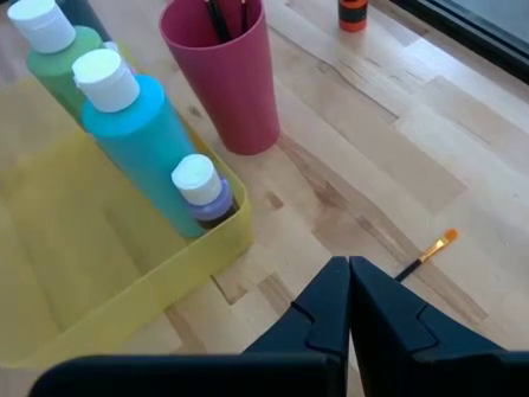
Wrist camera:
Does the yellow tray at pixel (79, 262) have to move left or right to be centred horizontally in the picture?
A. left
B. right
B. right
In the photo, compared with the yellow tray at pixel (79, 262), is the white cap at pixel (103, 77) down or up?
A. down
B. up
B. up
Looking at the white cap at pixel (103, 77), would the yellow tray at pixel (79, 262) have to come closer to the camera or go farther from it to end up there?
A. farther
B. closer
B. closer
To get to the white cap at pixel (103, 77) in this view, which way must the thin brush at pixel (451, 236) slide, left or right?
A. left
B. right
A. left
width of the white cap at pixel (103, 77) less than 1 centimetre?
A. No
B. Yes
A. No
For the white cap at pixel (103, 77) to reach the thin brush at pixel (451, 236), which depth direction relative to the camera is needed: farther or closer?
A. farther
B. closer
A. farther
